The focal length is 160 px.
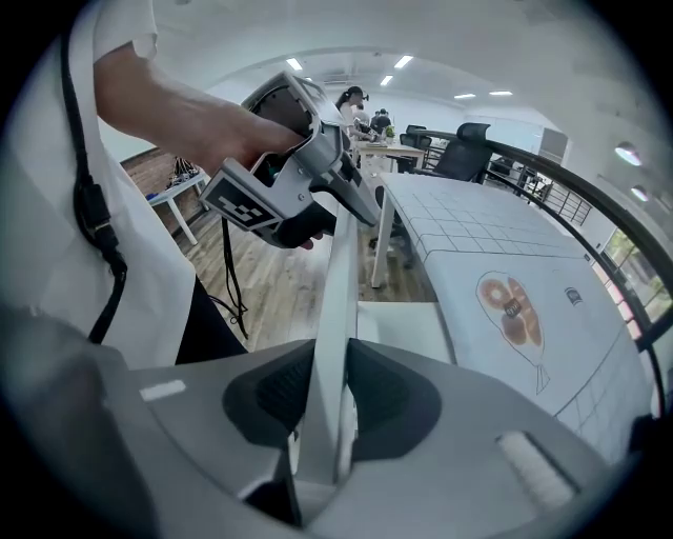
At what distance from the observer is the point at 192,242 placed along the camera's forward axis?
1768 mm

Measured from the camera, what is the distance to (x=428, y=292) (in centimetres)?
108.8

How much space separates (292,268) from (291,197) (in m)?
1.28

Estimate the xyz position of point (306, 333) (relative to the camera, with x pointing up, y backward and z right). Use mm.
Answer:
(-430, -944, -182)

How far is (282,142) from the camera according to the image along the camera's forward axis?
0.10 m

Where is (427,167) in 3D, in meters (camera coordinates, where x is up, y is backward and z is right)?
(1.583, -2.169, 1.504)

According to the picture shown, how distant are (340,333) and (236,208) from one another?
0.391 ft

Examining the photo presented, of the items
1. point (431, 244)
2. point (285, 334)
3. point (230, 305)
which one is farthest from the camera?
point (230, 305)

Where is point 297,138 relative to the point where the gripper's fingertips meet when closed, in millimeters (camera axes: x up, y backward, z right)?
(155, -1, -24)

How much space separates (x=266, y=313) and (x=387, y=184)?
42.09 inches

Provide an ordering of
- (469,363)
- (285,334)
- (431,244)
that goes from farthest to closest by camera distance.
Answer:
1. (285,334)
2. (431,244)
3. (469,363)

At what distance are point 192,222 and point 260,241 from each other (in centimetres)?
199.5

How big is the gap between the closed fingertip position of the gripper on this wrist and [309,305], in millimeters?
1020

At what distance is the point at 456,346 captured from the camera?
0.17 m

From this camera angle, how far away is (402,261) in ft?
4.37

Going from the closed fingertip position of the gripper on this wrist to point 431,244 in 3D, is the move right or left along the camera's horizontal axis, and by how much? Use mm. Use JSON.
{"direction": "right", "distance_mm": 196}

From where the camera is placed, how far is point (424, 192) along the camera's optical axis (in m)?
0.48

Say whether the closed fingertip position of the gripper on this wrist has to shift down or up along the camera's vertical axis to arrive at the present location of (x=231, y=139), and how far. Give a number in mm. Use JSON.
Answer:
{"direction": "up", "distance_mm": 144}

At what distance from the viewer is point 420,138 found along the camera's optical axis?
187.3 cm

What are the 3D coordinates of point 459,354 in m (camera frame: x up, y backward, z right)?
(-0.120, -0.165, 0.164)

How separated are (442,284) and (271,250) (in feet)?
5.17

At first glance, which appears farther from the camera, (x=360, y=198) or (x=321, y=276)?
(x=321, y=276)

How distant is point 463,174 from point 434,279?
1197 millimetres

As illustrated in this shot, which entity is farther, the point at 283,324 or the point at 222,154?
the point at 283,324

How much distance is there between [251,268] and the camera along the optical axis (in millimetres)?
1376

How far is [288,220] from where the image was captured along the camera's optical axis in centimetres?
16.4
